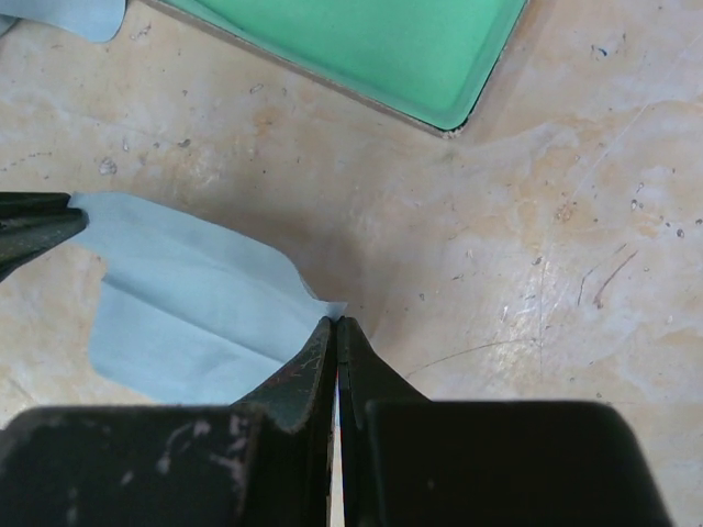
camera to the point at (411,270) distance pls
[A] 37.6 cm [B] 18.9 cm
B
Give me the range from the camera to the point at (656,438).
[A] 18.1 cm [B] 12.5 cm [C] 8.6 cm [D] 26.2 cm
A
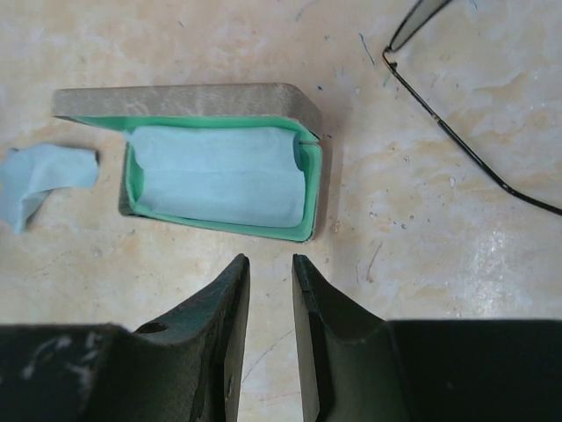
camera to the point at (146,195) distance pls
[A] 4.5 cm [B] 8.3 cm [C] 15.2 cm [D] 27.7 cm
D
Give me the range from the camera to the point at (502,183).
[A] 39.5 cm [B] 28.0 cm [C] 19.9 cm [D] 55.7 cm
C
